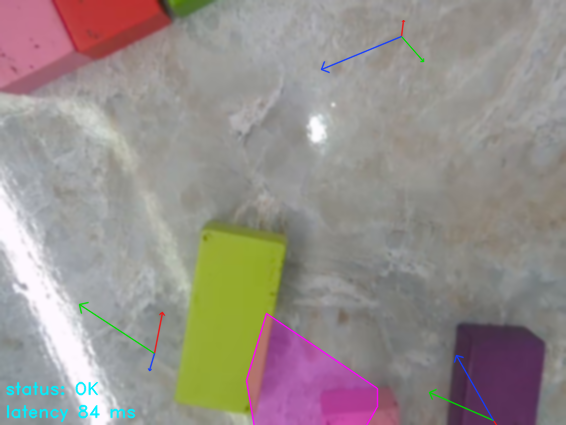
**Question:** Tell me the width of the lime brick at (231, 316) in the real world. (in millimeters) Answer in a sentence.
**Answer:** The span of the lime brick at (231, 316) from edge to edge is 29 millimeters.

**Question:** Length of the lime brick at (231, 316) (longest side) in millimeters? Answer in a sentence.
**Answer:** The physical length of the lime brick at (231, 316) comes to roughly 62 millimeters.

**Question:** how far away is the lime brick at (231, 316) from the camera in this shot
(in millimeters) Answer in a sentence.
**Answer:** Measured from the camera, the lime brick at (231, 316) is 158 millimeters away.

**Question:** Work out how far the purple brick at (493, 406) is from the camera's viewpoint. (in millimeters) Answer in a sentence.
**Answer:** The purple brick at (493, 406) is at a depth of 170 millimeters.

